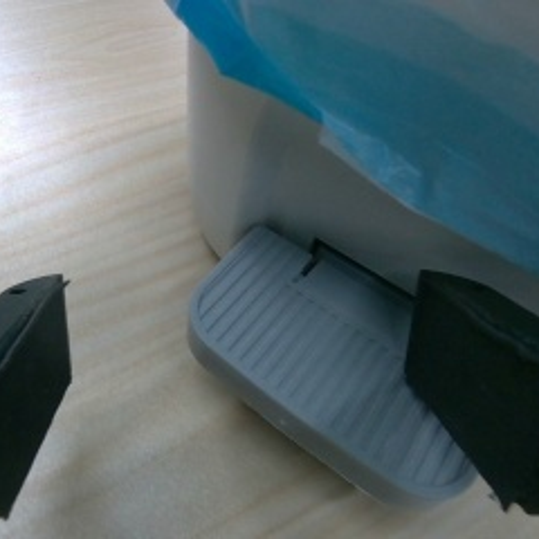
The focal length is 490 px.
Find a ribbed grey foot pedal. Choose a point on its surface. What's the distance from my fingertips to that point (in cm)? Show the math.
Where the fingertips would meet: at (241, 302), depth ≈ 11.4 cm
Ribbed grey foot pedal: at (299, 322), depth ≈ 11.9 cm
Forward = object depth - fingertip depth = 11.9 - 11.4 = 0.5 cm
Right of the fingertips ≈ 1.5 cm
Down from the fingertips ≈ 0.5 cm
Total distance = √(forward² + right² + down²) = √(0.5² + 1.5² + 0.5²) = 1.7 cm
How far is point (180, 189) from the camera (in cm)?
17.8
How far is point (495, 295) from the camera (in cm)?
8.4
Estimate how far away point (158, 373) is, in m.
0.133
